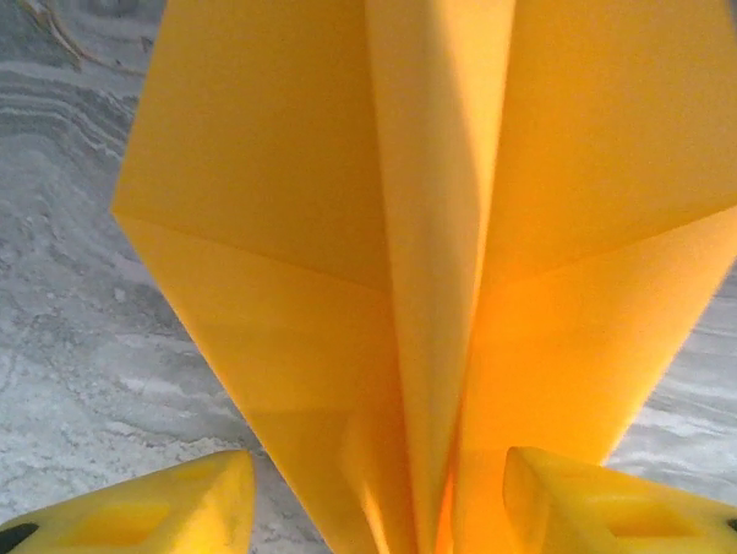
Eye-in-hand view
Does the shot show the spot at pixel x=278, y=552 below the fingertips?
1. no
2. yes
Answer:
2. yes
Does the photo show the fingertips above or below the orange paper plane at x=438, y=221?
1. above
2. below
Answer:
2. below
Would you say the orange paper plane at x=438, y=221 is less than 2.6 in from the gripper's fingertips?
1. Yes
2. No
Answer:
1. Yes
